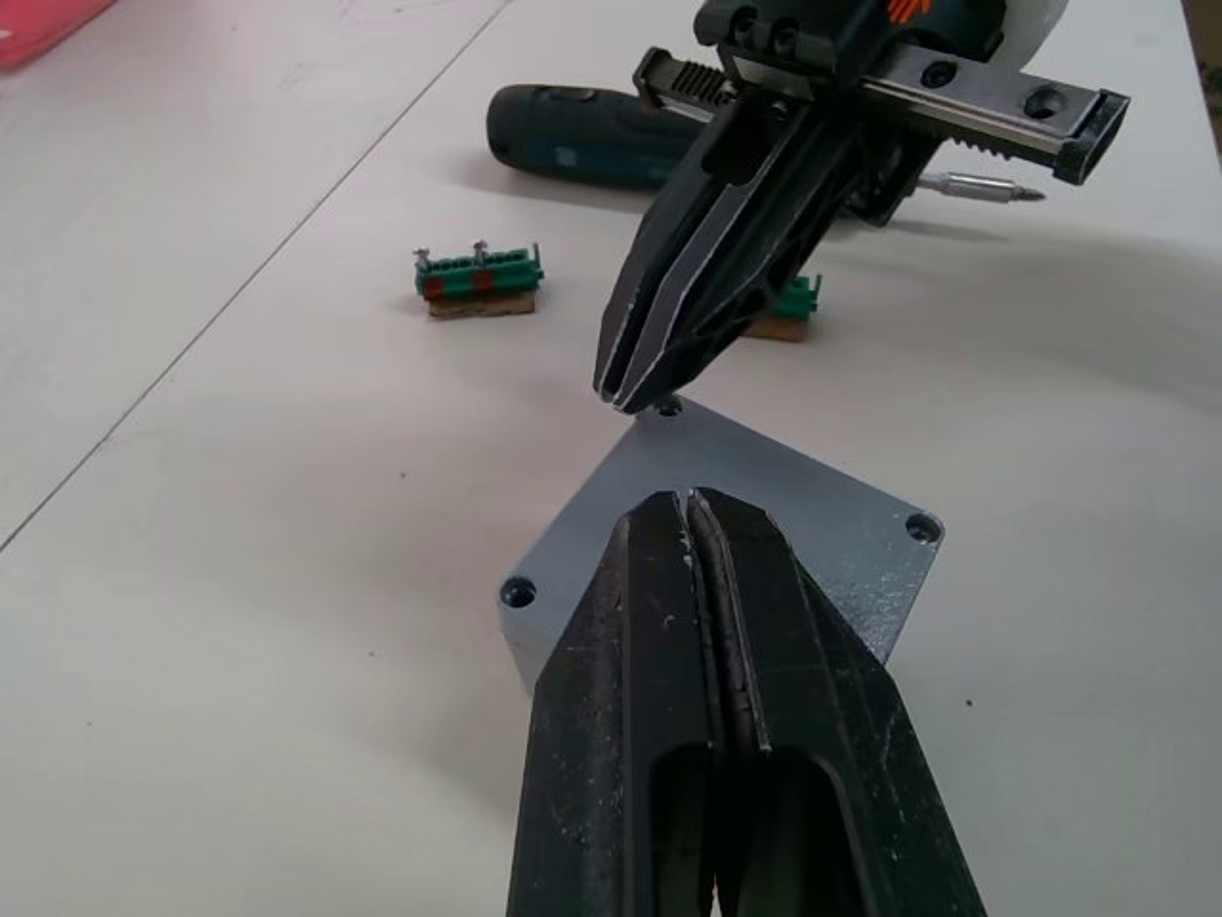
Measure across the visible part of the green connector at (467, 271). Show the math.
Physical span ≈ 4.7 cm
Edge pixels: (416, 276), (540, 264)
Span in pixels = sqrt((540 - 416)^2 + (276 - 264)^2) = 125 px
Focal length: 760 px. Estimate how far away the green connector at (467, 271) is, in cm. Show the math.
Depth = focal length * physical span / span in pixels = 760 * 4.7 / 125 = 28.6 cm
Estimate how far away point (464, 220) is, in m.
0.335
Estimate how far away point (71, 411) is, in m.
0.274
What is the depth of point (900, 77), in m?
0.143
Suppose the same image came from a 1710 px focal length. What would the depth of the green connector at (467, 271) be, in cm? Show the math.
Depth = focal length * physical span / span in pixels = 1710 * 4.7 / 125 = 64.3 cm
